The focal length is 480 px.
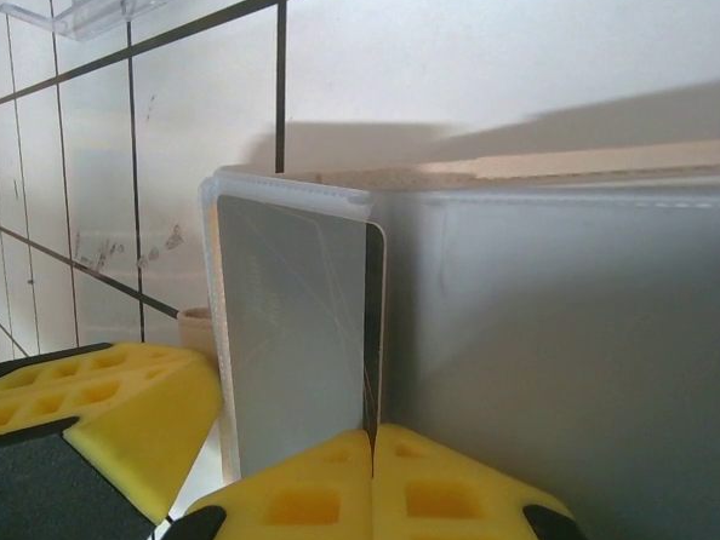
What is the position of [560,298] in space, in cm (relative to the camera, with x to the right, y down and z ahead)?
(3.0, 0.4, 7.2)

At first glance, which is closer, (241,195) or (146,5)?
(241,195)

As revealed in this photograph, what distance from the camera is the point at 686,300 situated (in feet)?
0.20

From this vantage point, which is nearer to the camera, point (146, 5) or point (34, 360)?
point (34, 360)

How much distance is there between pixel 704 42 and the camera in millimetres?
64

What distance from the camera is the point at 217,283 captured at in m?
0.12

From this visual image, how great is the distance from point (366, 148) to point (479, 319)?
0.05 metres

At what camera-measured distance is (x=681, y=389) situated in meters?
0.06

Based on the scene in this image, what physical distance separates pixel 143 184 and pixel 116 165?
30 mm

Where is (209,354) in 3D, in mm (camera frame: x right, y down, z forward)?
(-46, 26, 145)

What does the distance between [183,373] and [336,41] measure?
94mm

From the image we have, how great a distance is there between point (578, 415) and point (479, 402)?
1.7cm

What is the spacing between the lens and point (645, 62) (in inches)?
2.70

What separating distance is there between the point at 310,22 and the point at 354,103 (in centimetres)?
2.6

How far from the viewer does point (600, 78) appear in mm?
73

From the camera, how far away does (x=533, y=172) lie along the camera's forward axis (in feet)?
0.27

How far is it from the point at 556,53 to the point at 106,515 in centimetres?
13.8

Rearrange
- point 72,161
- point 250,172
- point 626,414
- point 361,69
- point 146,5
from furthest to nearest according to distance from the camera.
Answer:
1. point 72,161
2. point 146,5
3. point 250,172
4. point 361,69
5. point 626,414

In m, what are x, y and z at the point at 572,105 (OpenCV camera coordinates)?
(0.034, -0.026, 0.076)

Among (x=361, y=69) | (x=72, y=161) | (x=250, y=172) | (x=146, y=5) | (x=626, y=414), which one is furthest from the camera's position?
(x=72, y=161)

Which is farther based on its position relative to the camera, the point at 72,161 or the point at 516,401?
the point at 72,161

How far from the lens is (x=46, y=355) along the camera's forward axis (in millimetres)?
149

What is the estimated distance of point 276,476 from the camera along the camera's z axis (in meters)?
0.07
